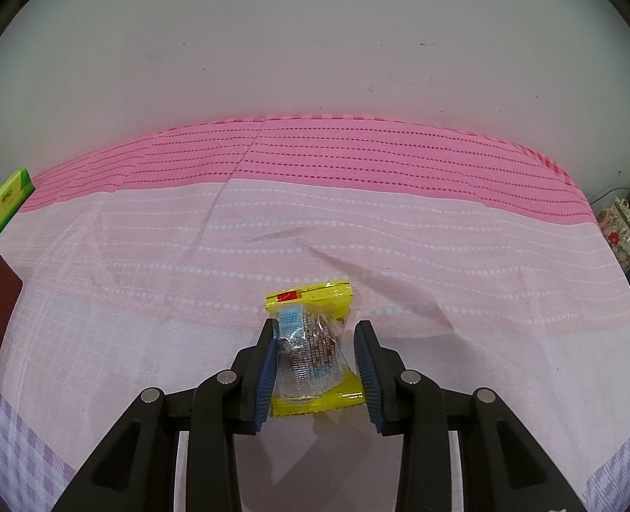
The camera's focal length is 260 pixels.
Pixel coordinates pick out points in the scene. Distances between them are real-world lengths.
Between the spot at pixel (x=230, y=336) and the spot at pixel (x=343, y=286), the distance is 6.2 centimetres.
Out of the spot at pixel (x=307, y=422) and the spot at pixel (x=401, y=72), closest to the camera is the spot at pixel (x=307, y=422).
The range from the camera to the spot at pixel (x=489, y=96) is 24.1 centimetres.
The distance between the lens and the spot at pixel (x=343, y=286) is 12.0 centimetres.
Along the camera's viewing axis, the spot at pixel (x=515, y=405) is 9.1 centimetres out.
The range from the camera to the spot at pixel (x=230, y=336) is 12.4 centimetres.
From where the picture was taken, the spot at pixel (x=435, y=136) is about 26.6 centimetres away.
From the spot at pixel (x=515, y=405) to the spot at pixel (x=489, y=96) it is 35.2 centimetres.
